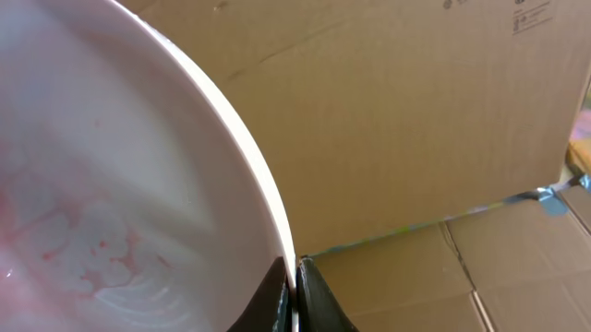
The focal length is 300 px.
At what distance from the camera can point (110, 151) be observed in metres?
0.12

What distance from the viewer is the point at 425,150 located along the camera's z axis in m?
0.61

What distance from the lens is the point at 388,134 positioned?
1.919ft

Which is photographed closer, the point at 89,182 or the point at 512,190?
the point at 89,182

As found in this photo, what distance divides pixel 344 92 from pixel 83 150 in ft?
1.48

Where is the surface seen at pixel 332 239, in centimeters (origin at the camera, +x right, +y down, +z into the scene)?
(11.5, 21.5, 86.3)

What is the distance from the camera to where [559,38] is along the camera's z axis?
0.45 meters

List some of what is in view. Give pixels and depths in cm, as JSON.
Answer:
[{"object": "white plate", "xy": [112, 184], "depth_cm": 12.1}]

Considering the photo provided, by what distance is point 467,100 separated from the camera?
1.719ft

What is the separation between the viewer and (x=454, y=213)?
0.77 meters

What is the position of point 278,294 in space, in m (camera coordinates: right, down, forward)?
(-0.003, 0.030, 0.069)

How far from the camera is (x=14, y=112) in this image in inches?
4.72

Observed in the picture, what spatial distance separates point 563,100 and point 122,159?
0.69 m

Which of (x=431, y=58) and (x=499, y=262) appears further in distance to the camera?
(x=499, y=262)

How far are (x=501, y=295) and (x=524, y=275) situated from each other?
0.07m

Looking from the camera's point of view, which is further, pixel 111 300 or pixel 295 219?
pixel 295 219

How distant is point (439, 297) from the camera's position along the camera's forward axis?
71.3 centimetres

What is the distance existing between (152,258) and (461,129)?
59.7 cm
